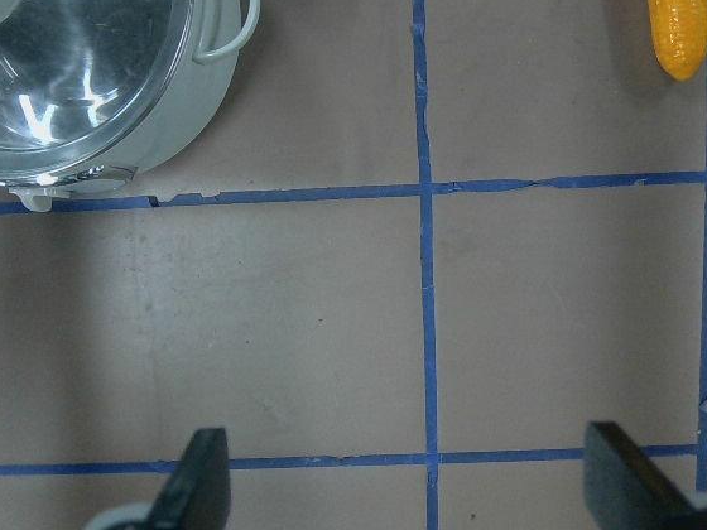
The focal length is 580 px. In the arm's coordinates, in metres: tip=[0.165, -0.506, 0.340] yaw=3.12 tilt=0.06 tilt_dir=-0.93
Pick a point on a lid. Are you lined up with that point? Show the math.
Lid: pixel (62, 70)
Spot straight below the gripper: (388, 275)
Error right in the picture ≈ -0.225 m
Error up in the picture ≈ 0.159 m
Picture right, in the arm's axes = (cos(yaw), sin(yaw)) = (cos(3.12), sin(3.12)) = (-1.000, 0.022)
Picture up, in the arm's axes = (-sin(yaw), cos(yaw)) = (-0.022, -1.000)
Move = error right * picture right + error up * picture up = -0.225 * (-1.000, 0.022) + 0.159 * (-0.022, -1.000) = (0.222, -0.164) m
New position = tip + move = (0.165, -0.506) + (0.222, -0.164) = (0.387, -0.670) m
Length of the move = sqrt(0.222^2 + (-0.164)^2) = 0.276 m
Lined up (within 0.02 m)? 0.276 >= 0.02, so no
